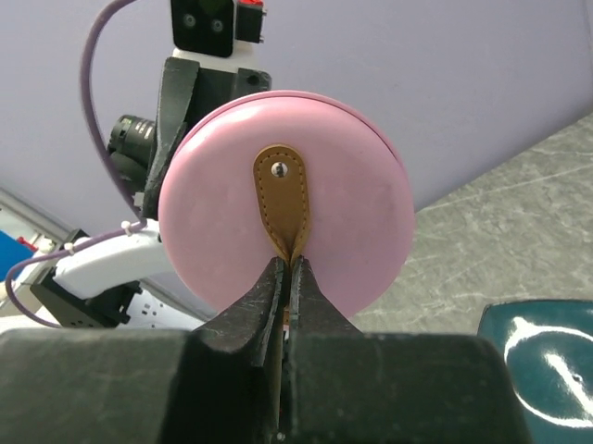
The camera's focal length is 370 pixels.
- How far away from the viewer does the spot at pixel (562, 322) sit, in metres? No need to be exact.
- About 0.47 metres from the camera.
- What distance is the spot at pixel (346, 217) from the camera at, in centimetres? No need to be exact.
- The camera is 14 centimetres from the spot at pixel (346, 217).
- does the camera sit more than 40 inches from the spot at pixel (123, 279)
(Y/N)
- N.
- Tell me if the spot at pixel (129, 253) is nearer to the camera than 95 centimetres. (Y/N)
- Y.
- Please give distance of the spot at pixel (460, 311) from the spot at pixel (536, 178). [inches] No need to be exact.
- Somewhere around 11 inches.
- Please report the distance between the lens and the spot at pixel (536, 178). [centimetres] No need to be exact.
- I'd estimate 65 centimetres.
